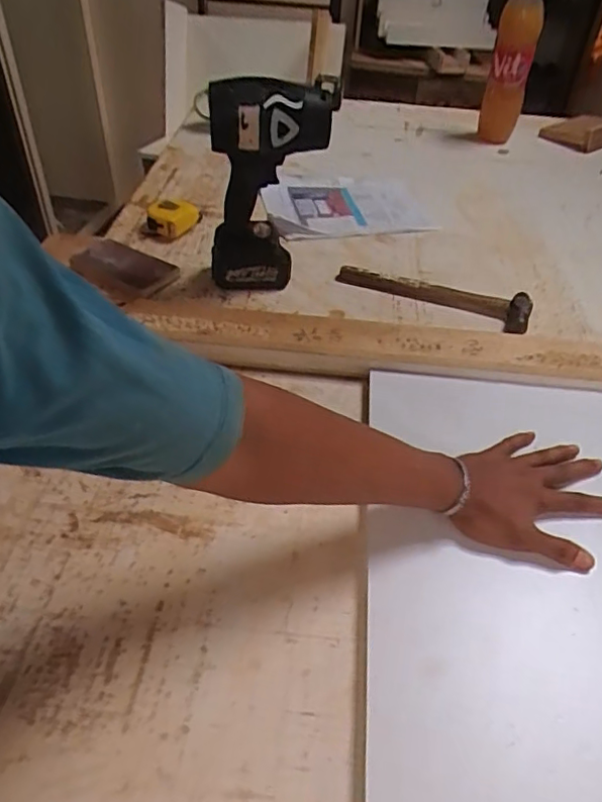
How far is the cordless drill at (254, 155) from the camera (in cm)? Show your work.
Edge pixels: (275, 78), (277, 291)
Physical size across the view ≈ 29.1 cm
Apparent size = sqrt((277 - 275)^2 + (291 - 78)^2) = 213 px
Focal length ≈ 590 px
Depth = focal length * physical size / apparent size = 590 * 29.1 / 213 = 80.6 cm
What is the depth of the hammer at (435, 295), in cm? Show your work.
Edge pixels: (335, 279), (533, 309)
Physical size across the view ≈ 29.4 cm
Apparent size = sqrt((533 - 335)^2 + (309 - 279)^2) = 200 px
Depth = focal length * physical size / apparent size = 590 * 29.4 / 200 = 86.7 cm
